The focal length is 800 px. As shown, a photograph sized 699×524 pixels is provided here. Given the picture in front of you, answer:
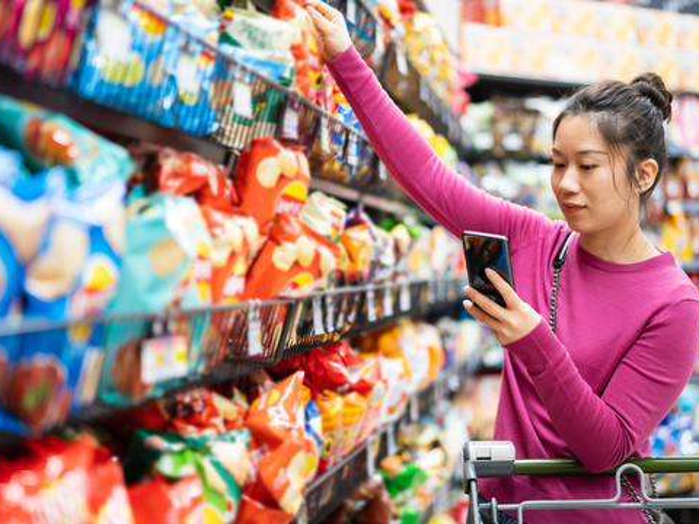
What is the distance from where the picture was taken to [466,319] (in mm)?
4402

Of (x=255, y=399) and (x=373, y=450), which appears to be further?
(x=373, y=450)

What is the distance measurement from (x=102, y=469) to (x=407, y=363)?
1.60 metres

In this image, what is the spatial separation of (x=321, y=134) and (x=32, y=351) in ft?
3.40

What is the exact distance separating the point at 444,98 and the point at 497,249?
2094mm

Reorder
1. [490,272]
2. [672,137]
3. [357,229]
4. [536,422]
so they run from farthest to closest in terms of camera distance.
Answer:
1. [672,137]
2. [357,229]
3. [536,422]
4. [490,272]

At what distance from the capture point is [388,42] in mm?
2239

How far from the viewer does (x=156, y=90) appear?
38.6 inches

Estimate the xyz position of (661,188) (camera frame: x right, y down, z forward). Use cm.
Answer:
(198, -47, 513)

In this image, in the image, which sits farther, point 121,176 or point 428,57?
point 428,57

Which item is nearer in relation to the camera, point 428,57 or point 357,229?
point 357,229

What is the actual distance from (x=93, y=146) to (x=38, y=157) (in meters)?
0.06

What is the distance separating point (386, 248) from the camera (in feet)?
7.21

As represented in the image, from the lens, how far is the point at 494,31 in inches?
189

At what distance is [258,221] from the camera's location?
132 cm

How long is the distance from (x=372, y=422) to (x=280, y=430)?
0.80 metres

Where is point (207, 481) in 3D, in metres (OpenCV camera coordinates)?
(-0.19, 0.29, 1.07)

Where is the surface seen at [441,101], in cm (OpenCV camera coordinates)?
(36, -62, 312)

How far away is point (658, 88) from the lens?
1.63m

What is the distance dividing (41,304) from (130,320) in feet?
0.37

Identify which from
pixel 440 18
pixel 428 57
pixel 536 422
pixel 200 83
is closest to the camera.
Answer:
pixel 200 83

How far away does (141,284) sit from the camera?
860mm

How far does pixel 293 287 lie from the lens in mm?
1366
